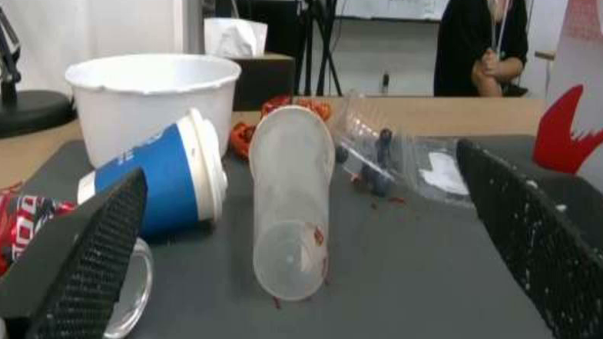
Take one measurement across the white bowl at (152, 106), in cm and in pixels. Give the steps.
Physical span ≈ 18.5 cm
Endpoints: (78, 114), (233, 99)
Apparent span = sqrt((233 - 78)^2 + (114 - 99)^2) = 156 px
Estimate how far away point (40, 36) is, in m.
0.75
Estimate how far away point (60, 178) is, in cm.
46.0
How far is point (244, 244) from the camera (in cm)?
35.3
